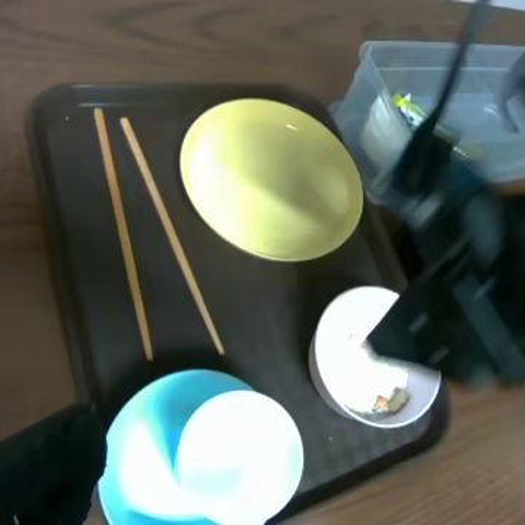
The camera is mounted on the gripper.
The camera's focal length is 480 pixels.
Query: To end up at the light blue bowl @ (143, 500), does the round yellow plate @ (270, 175) have to move farther from the camera or closer to it?
Result: closer
Query: If the thin wooden chopstick @ (98, 111) were picked up and set down at the round yellow plate @ (270, 175), which way would it have moved across the image: left or right?
Result: right
Query: left or right: which way does the light blue bowl @ (143, 500) go to reach the round yellow plate @ (270, 175)?
Result: right
Query: If the robot picked up the round yellow plate @ (270, 175) and carried it over to the light blue bowl @ (143, 500), would it move up or down in the image?
Result: down
Query: Is the thin wooden chopstick @ (98, 111) down or up from the light blue bowl @ (143, 500), going by the image?
Result: up
Query: fingertips short of the thin wooden chopstick @ (98, 111) after moving the gripper 17 centimeters forward?
Result: yep
